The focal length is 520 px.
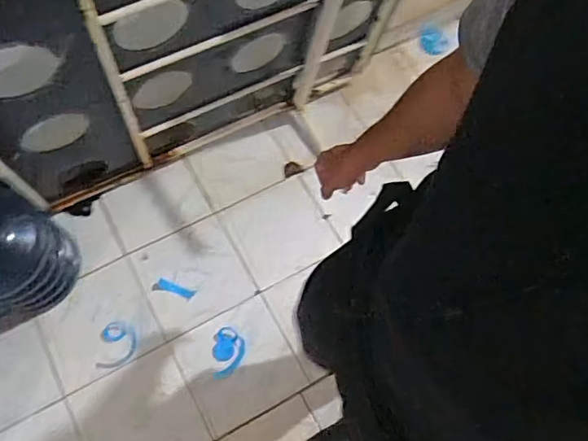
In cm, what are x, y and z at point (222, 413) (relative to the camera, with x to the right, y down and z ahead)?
(-18.9, 51.3, 139.1)

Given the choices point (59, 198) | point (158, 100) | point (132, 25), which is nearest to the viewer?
point (132, 25)

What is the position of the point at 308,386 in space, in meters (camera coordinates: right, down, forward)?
(0.039, 0.449, 1.420)

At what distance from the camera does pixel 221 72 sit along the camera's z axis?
1371mm

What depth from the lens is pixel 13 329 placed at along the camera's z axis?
141.1 centimetres

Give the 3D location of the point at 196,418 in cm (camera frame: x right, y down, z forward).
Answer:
(-25.6, 52.2, 138.0)

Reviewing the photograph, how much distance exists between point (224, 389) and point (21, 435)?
1.703 ft

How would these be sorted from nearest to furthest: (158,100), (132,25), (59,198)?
1. (132,25)
2. (158,100)
3. (59,198)

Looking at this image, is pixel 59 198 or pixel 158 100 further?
pixel 59 198

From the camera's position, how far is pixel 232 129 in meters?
1.698

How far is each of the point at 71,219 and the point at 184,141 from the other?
405 mm

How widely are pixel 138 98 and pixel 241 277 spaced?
58.0 cm

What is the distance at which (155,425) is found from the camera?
1.365 metres

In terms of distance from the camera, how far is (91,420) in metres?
1.353

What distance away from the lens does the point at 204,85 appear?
4.569 ft

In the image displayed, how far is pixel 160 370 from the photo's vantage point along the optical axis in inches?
55.43

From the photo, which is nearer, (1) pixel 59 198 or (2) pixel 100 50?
(2) pixel 100 50

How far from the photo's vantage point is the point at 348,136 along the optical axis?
180.8 centimetres

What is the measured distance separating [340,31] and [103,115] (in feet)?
2.272

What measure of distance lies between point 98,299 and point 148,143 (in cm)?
45.9

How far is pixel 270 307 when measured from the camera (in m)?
1.500

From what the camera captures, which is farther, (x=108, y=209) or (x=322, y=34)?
(x=108, y=209)

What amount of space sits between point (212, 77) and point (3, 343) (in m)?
0.901
